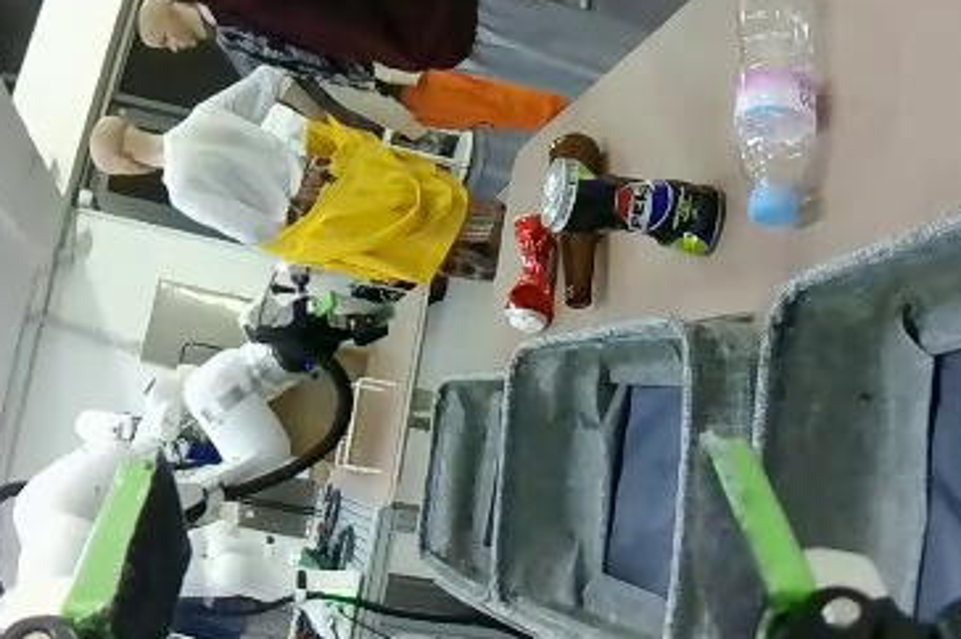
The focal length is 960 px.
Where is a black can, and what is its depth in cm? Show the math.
Location: (682, 215)
Endpoints: (543, 192), (722, 227)
Size in the image = √((722 − 543)² + (227 − 192)²) = 182 px
Physical size ≈ 13.9 cm
Depth = focal length × physical size / size in the image = 960 × 13.9 / 182 = 73.3 cm
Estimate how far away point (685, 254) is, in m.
0.752
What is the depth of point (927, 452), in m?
0.415
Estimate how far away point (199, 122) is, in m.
2.572
